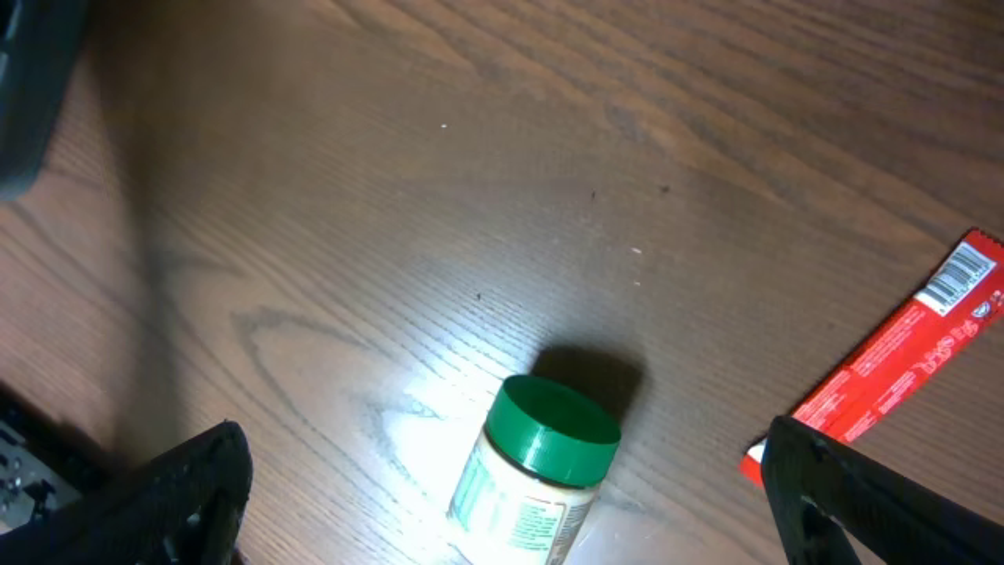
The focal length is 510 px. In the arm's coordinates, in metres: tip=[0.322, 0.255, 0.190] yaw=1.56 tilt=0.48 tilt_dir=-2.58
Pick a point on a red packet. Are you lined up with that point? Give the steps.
Red packet: at (957, 305)
Where the gripper would land: (596, 333)
Error right in the image ≈ 0.164 m
Error up in the image ≈ 0.022 m
Image right, in the arm's axes = (cos(yaw), sin(yaw)) = (cos(1.56), sin(1.56)) = (0.011, 1.000)
Image up, in the arm's axes = (-sin(yaw), cos(yaw)) = (-1.000, 0.011)
Move = error right × image right + error up × image up = 0.164 × (0.011, 1.000) + 0.022 × (-1.000, 0.011) = (-0.020, 0.164) m
Goal = tip + move = (0.322, 0.255) + (-0.020, 0.164) = (0.302, 0.419) m
Length of the move = √((-0.020)² + 0.164²) = 0.165 m
Lined up (within 0.02 m)? 0.165 ≥ 0.02, so no
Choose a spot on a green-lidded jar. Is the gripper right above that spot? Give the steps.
Green-lidded jar: at (545, 448)
Where the gripper would land: (596, 333)
Error right in the image ≈ -0.017 m
Error up in the image ≈ -0.045 m
Image right, in the arm's axes = (cos(yaw), sin(yaw)) = (cos(1.56), sin(1.56)) = (0.011, 1.000)
Image up, in the arm's axes = (-sin(yaw), cos(yaw)) = (-1.000, 0.011)
Move = error right × image right + error up × image up = -0.017 × (0.011, 1.000) + (-0.045) × (-1.000, 0.011) = (0.045, -0.017) m
Goal = tip + move = (0.322, 0.255) + (0.045, -0.017) = (0.367, 0.238) m
Length of the move = √(0.045² + (-0.017)²) = 0.048 m
Lined up (within 0.02 m)? 0.048 ≥ 0.02, so no
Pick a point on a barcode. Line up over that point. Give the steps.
Barcode: at (967, 266)
Where the gripper would land: (596, 333)
Error right in the image ≈ 0.168 m
Error up in the image ≈ 0.039 m
Image right, in the arm's axes = (cos(yaw), sin(yaw)) = (cos(1.56), sin(1.56)) = (0.011, 1.000)
Image up, in the arm's axes = (-sin(yaw), cos(yaw)) = (-1.000, 0.011)
Move = error right × image right + error up × image up = 0.168 × (0.011, 1.000) + 0.039 × (-1.000, 0.011) = (-0.037, 0.168) m
Goal = tip + move = (0.322, 0.255) + (-0.037, 0.168) = (0.285, 0.423) m
Length of the move = √((-0.037)² + 0.168²) = 0.172 m
Lined up to begin with (within 0.02 m)? 0.172 ≥ 0.02, so no
